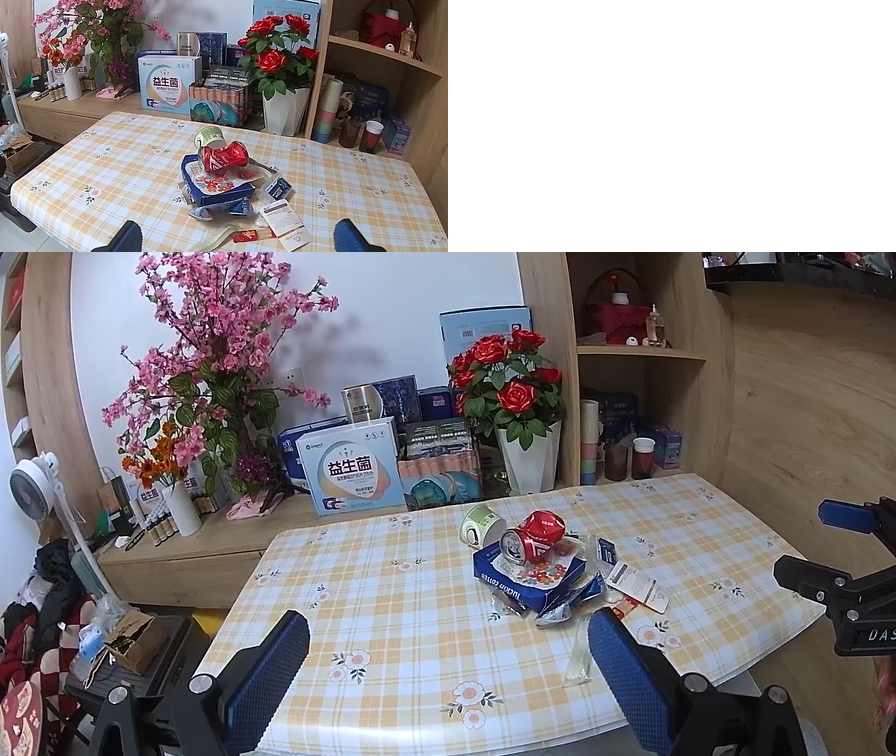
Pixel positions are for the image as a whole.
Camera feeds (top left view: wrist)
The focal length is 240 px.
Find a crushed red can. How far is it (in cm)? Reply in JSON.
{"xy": [225, 158], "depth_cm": 51.1}
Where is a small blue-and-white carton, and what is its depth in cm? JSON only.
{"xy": [278, 189], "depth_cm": 51.8}
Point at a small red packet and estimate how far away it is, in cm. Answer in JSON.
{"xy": [249, 235], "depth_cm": 43.3}
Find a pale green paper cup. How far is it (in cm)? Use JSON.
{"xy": [209, 137], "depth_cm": 61.5}
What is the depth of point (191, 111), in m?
0.875
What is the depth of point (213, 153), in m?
0.490
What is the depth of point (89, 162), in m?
0.603
